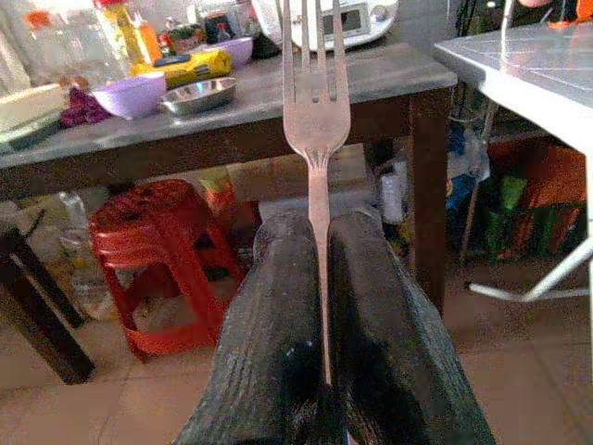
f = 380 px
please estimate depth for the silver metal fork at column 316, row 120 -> Looks like 5 in.
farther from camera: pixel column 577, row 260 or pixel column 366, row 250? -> I'd go with pixel column 577, row 260.
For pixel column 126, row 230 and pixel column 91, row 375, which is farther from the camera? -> Pixel column 91, row 375 is more distant.
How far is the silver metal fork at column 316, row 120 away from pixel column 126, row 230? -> Straight line: 35 in.
